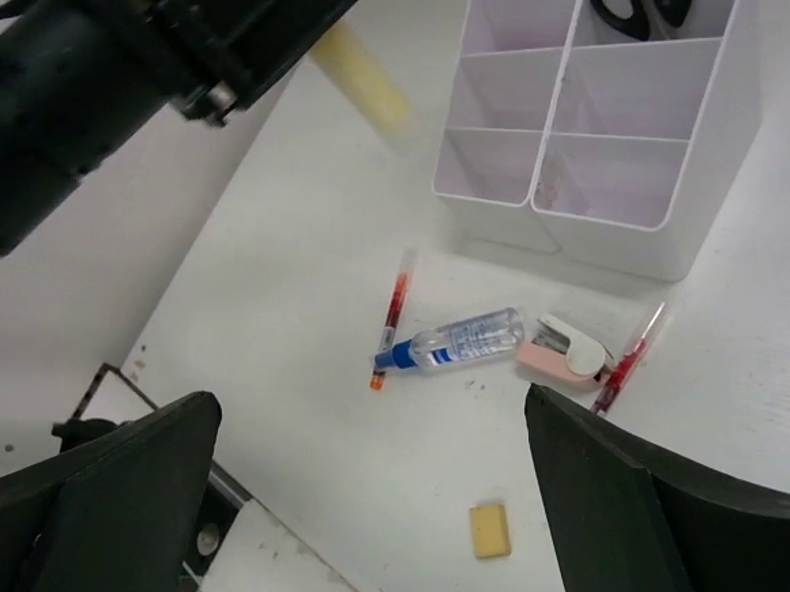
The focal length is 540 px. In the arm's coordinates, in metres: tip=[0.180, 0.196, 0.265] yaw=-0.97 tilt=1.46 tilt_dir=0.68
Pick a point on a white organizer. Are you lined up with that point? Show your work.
White organizer: pixel (597, 143)
Where the gripper would land if lowered vertically: (616, 540)
Gap right in the image ≈ 0.062 m, ignoring height (the point only appears left of the landing spot because of the viewpoint)
Gap up in the image ≈ 0.220 m
Image right, in the arm's axes = (cos(yaw), sin(yaw)) = (cos(-0.97), sin(-0.97)) = (0.565, -0.825)
Image up, in the arm's axes = (-sin(yaw), cos(yaw)) = (0.825, 0.565)
Move = gap right × image right + gap up × image up = 0.062 × (0.565, -0.825) + 0.220 × (0.825, 0.565) = (0.217, 0.073) m
Goal = tip + move = (0.180, 0.196) + (0.217, 0.073) = (0.397, 0.269) m
Length of the move = √(0.217² + 0.073²) = 0.229 m
Lined up (within 0.02 m)? 0.229 ≥ 0.02, so no
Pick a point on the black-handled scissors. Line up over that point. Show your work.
Black-handled scissors: pixel (639, 23)
Where the gripper would land if lowered vertically: (616, 540)
Gap right in the image ≈ 0.109 m
Gap up in the image ≈ 0.283 m
Image right, in the arm's axes = (cos(yaw), sin(yaw)) = (cos(-0.97), sin(-0.97)) = (0.565, -0.825)
Image up, in the arm's axes = (-sin(yaw), cos(yaw)) = (0.825, 0.565)
Move = gap right × image right + gap up × image up = 0.109 × (0.565, -0.825) + 0.283 × (0.825, 0.565) = (0.295, 0.070) m
Goal = tip + move = (0.180, 0.196) + (0.295, 0.070) = (0.475, 0.266) m
Length of the move = √(0.295² + 0.070²) = 0.303 m
Lined up before the move (within 0.02 m)? 0.303 ≥ 0.02, so no
